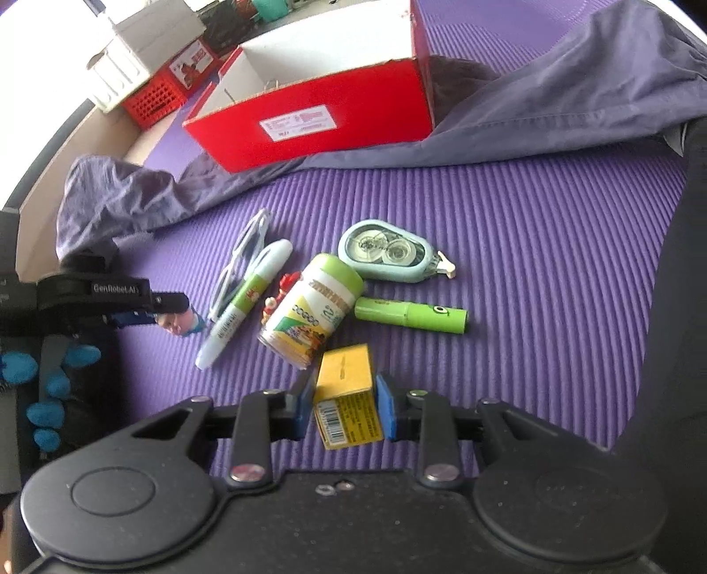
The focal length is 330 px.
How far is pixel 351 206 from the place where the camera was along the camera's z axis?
1.015 ft

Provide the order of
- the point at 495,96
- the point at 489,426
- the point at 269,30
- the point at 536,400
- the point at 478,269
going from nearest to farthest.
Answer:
the point at 489,426 < the point at 536,400 < the point at 478,269 < the point at 495,96 < the point at 269,30

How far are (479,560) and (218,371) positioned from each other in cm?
28.2

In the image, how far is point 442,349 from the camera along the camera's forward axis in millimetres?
219

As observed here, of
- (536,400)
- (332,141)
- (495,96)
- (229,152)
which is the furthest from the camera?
(229,152)

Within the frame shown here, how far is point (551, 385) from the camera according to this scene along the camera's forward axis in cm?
18.1

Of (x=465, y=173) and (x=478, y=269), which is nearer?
(x=478, y=269)

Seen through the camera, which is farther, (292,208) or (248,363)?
(292,208)

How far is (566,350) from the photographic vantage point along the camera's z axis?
0.185 m

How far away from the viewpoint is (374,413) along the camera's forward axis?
0.131 meters

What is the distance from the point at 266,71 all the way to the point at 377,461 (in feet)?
1.832

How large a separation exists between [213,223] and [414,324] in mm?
293

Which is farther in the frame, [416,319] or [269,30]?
[269,30]

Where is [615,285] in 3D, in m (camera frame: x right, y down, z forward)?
(0.200, -0.011, 0.186)

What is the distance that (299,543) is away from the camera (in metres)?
0.040

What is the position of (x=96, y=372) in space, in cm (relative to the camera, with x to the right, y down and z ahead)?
(-29.4, 8.4, 29.5)

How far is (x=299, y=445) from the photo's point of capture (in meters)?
0.225

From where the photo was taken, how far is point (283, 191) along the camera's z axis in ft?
1.178

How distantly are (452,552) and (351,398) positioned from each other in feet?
0.305

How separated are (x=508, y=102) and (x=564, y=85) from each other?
2.61 inches

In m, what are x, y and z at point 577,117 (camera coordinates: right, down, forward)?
(0.216, -0.173, 0.217)

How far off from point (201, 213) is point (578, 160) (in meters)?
0.454

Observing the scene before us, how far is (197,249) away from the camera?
372mm
